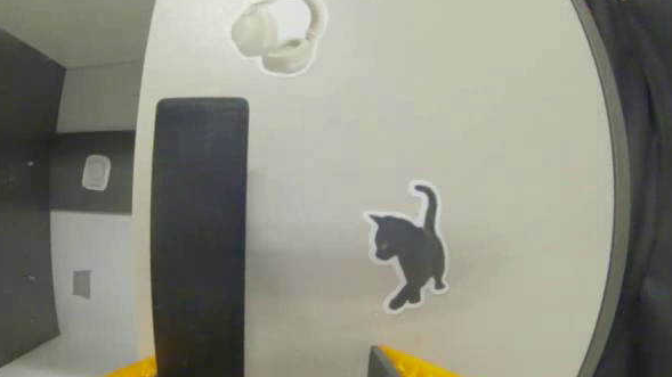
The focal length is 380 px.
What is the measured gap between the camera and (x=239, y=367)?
103 millimetres

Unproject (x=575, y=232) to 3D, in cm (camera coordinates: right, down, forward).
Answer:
(13.2, 2.5, 16.4)

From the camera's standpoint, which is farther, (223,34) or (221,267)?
(223,34)

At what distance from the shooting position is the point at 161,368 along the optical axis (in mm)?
97

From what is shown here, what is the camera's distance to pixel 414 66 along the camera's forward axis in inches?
5.99

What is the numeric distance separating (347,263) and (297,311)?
0.098 feet

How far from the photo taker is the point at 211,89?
0.136 m

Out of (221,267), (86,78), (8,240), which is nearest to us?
(221,267)

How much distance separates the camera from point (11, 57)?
262 mm

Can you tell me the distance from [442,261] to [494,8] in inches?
6.07

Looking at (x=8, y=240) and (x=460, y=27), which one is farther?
(x=8, y=240)

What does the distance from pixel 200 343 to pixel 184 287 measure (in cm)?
2.2

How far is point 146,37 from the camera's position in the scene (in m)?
0.349

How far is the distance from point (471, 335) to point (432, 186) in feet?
0.268

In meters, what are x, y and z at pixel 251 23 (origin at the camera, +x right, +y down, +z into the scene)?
(-0.033, -0.083, 0.141)

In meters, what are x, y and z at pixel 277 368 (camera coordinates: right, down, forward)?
(-0.021, 0.086, 0.134)

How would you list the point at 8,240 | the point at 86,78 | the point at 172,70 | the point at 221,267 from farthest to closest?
1. the point at 86,78
2. the point at 8,240
3. the point at 172,70
4. the point at 221,267

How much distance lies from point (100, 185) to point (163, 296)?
388 mm

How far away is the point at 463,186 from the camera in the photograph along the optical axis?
153 mm

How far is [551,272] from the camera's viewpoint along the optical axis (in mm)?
160

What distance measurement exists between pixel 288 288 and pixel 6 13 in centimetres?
39.7

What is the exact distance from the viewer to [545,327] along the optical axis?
0.159 metres

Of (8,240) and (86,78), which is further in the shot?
(86,78)
